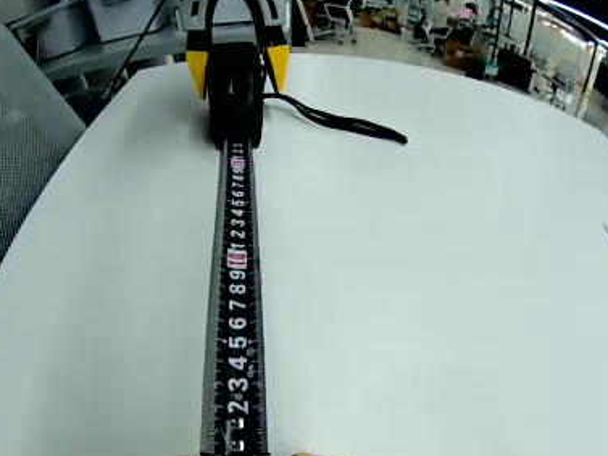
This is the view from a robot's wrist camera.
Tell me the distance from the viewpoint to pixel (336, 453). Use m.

Its depth is about 0.116 m.

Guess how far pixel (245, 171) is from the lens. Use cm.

Depth: 23.9 cm.

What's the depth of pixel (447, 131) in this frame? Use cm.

35.9 cm.

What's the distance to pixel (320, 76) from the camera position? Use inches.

It's roughly 18.0 in from the lens.

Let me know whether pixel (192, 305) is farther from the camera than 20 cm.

no

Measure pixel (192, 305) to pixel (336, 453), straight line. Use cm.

Best guess: 10.1 cm.

